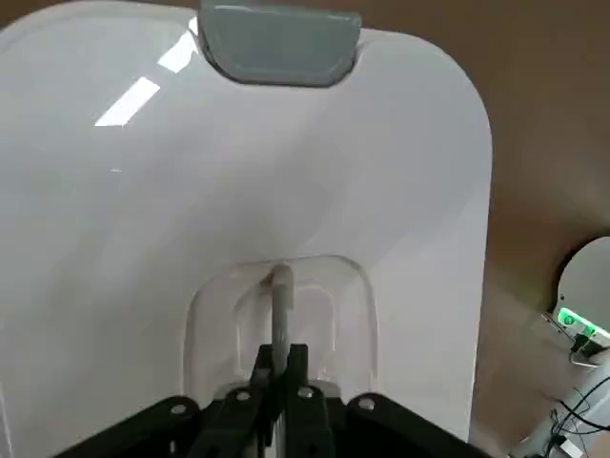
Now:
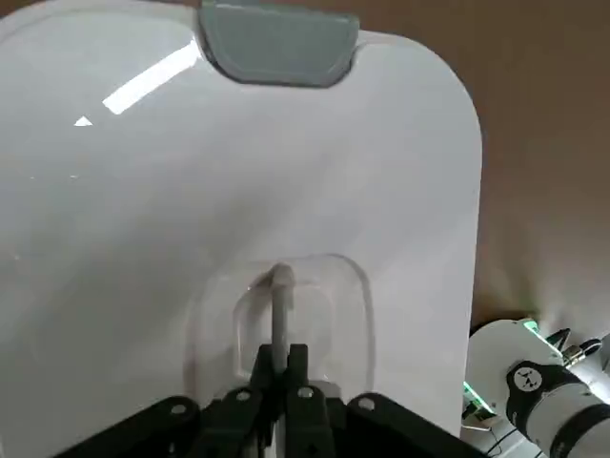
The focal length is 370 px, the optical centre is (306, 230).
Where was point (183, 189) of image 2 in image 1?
out of view
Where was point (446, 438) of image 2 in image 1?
on the gripper
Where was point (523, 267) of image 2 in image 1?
out of view
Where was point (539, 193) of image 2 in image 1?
out of view
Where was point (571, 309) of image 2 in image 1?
out of view
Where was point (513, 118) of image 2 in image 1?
out of view
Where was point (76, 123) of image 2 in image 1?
out of view
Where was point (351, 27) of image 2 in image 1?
moved
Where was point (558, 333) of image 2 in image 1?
out of view
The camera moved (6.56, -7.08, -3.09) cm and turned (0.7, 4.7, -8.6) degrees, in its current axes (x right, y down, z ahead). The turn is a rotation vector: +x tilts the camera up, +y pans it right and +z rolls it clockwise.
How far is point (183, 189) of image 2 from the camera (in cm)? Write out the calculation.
Same point in image 1: out of view, so can't triangulate
Estimated depth: about 14.2 cm
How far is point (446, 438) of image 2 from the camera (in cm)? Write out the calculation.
Same point in image 1: it moves with the camera, so can't triangulate
Estimated depth: about 8.6 cm
